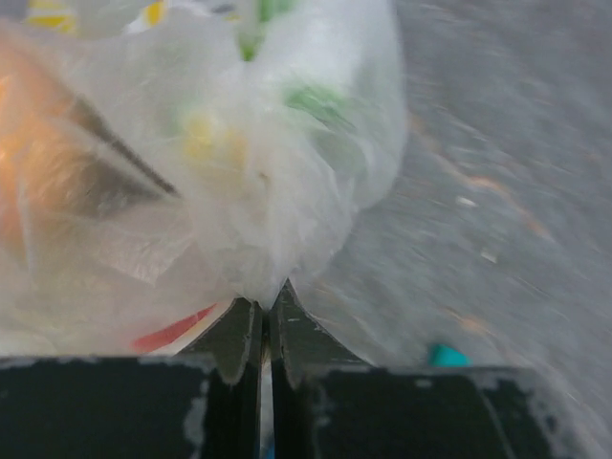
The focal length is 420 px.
* **farther object (the surface at (511, 166) | the surface at (103, 374)):** the surface at (511, 166)
* **the surface at (502, 328) z-depth:** 13.5 in
* **the surface at (517, 188) range from camera:** 13.8 in
* **the surface at (502, 328)–the surface at (511, 166) distance:** 5.1 in
* **the surface at (475, 287) range from camera:** 13.1 in
